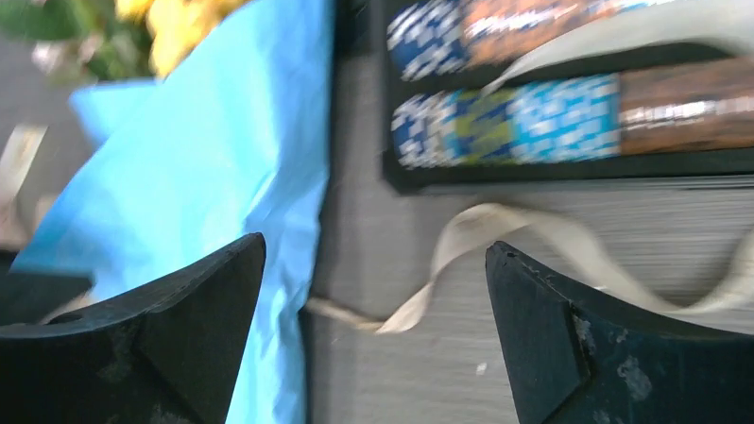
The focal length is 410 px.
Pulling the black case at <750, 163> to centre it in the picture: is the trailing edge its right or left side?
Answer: right
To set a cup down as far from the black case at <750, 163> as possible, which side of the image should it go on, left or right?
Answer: left
